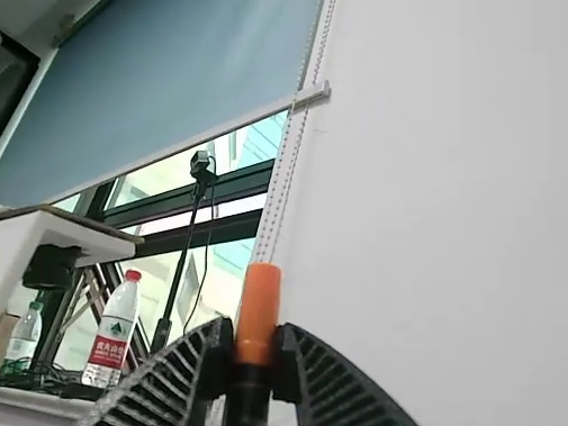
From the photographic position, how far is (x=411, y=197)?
60.6cm

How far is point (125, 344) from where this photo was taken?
936 millimetres

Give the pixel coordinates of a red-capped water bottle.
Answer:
(115, 328)

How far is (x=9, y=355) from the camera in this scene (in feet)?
4.18

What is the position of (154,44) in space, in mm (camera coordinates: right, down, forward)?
(-414, -539, 1658)

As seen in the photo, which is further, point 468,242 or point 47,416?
point 47,416

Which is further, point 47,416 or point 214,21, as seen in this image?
point 214,21

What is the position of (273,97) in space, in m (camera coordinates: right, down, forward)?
(-0.019, -0.222, 0.985)

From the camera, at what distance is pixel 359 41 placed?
2.817 ft

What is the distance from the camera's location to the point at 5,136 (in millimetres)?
2489

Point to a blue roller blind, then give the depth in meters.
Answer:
(167, 65), 1.478 meters

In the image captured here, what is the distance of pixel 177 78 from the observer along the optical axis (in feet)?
4.55

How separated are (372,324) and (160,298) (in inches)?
31.10

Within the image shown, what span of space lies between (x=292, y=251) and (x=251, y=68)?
1.853 ft

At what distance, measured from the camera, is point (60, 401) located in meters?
0.85

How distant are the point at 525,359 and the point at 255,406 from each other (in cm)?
38.2

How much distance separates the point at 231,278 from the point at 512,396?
0.75m

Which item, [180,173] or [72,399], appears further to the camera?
[180,173]

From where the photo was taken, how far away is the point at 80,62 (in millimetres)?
2226
